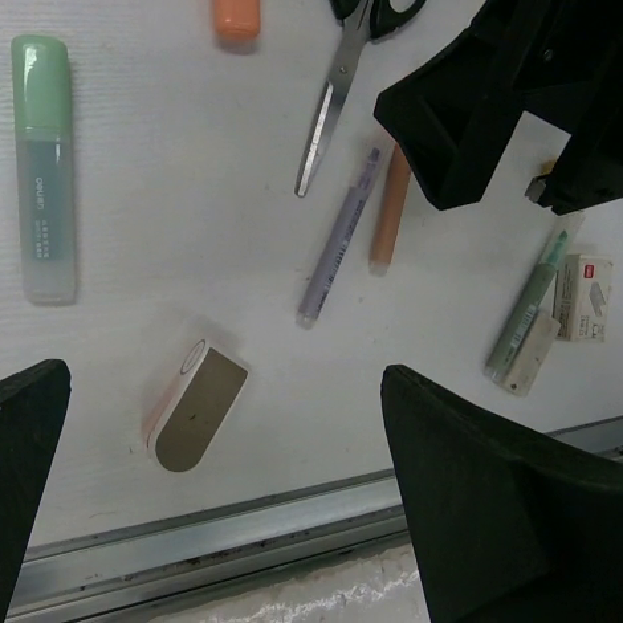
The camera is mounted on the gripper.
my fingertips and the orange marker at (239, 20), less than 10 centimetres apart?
no
